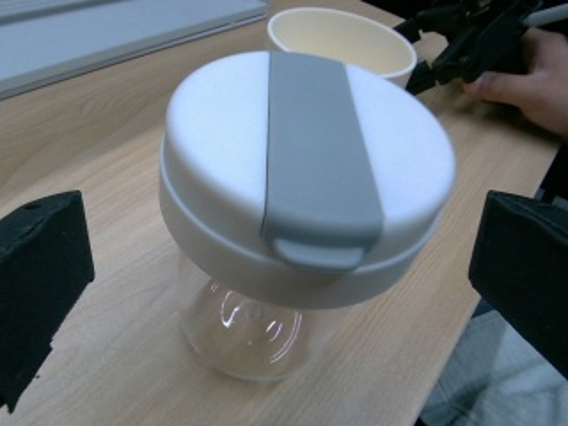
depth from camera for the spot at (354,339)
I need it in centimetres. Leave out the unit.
19.6
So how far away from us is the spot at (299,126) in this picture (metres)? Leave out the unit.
0.108
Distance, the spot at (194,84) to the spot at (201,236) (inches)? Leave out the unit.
1.8
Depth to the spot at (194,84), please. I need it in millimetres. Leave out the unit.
111
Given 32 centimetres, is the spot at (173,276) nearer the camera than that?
yep
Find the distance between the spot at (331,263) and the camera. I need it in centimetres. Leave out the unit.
9.0
